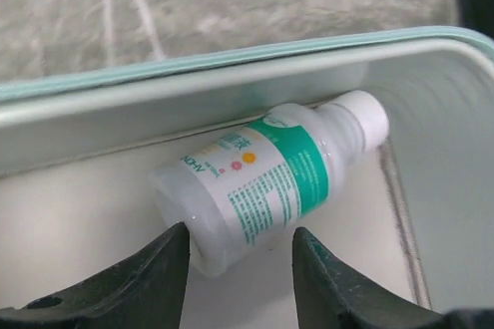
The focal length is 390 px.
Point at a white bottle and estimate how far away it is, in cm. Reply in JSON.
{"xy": [239, 190], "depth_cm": 13.2}
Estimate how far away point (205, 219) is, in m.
0.128
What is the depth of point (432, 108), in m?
0.169
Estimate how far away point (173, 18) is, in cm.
17.9
